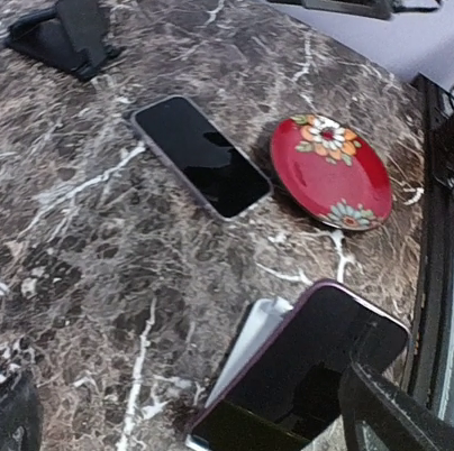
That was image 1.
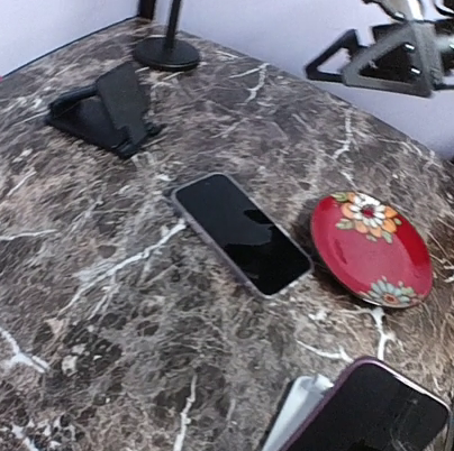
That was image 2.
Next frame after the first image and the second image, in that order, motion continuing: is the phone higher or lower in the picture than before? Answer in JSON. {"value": "lower"}
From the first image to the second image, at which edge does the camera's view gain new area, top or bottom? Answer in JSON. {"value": "top"}
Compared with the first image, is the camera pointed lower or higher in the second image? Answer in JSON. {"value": "higher"}
